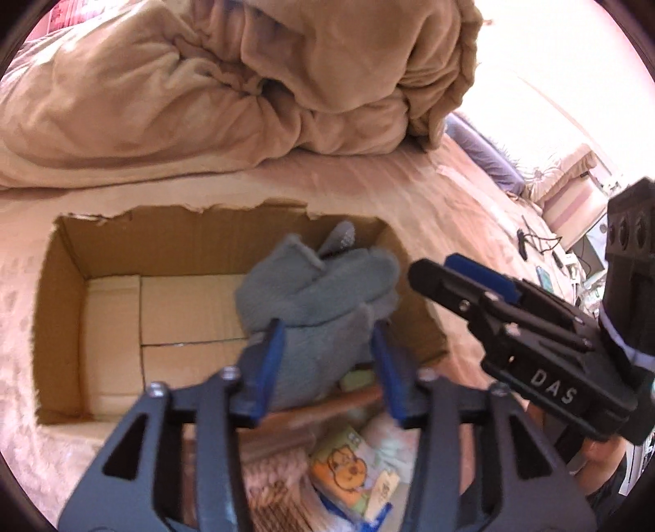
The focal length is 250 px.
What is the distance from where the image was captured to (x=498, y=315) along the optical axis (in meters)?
0.082

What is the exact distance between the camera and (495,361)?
0.069 m

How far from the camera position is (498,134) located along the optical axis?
2.577ft

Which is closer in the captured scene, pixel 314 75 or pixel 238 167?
pixel 314 75

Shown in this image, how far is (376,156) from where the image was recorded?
0.441 m

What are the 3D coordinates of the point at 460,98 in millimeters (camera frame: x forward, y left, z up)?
(310, -227, 281)

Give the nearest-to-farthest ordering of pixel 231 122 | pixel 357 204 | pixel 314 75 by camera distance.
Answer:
pixel 314 75
pixel 231 122
pixel 357 204

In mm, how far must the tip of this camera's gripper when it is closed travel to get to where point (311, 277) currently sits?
40

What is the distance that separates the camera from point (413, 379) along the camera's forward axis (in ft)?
0.246

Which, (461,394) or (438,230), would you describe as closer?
(461,394)

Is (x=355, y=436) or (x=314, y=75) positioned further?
(x=314, y=75)

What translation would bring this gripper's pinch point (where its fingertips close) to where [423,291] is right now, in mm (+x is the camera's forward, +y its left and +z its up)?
(-3, -53, 20)

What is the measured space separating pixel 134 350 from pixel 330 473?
147 mm

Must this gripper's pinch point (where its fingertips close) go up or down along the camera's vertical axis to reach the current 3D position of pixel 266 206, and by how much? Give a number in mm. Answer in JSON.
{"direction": "up", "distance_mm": 72}

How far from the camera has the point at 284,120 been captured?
0.277 metres

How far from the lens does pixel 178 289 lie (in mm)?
165

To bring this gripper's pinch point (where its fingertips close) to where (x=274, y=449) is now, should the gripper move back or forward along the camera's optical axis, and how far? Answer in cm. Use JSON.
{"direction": "back", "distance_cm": 2.0}

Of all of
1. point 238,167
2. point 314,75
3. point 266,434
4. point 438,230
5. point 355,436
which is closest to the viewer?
point 266,434

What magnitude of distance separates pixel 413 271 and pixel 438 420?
0.090 metres

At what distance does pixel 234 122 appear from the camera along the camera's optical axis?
247 millimetres

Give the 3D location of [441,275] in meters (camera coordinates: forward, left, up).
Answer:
(0.120, -0.059, -0.006)

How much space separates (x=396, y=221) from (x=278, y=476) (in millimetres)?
316

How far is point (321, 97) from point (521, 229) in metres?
0.614

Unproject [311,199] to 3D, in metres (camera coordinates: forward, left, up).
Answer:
(0.289, 0.017, 0.078)

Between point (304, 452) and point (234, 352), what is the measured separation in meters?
0.083

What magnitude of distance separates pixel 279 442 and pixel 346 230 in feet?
0.487

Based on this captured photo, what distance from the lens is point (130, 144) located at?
181 mm
